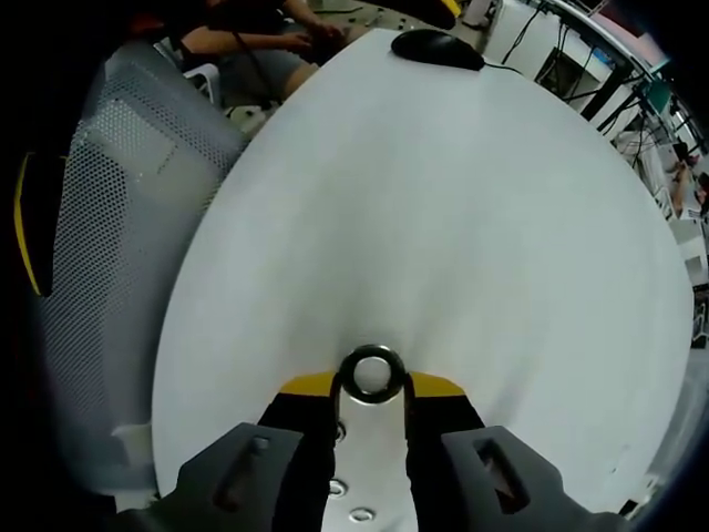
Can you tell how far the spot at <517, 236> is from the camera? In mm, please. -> 136 millimeters
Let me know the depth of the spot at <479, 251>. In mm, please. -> 134 millimeters
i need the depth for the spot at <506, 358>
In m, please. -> 0.121 meters
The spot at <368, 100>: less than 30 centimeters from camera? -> yes
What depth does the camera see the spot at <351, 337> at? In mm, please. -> 127 millimeters
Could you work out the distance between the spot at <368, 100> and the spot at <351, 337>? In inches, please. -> 7.3 inches
